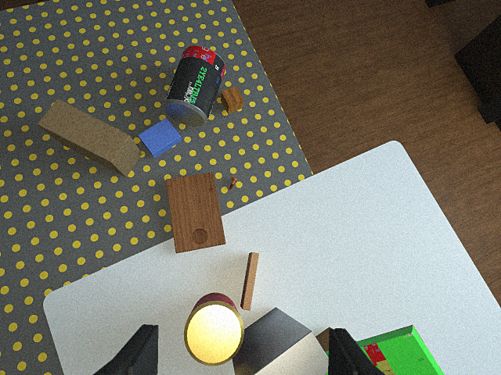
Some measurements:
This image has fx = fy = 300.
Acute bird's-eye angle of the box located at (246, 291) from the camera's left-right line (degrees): 80
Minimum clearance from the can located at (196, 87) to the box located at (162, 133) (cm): 0.6
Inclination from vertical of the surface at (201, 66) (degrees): 78
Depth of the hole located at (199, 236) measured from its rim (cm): 0.9
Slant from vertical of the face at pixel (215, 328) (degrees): 90
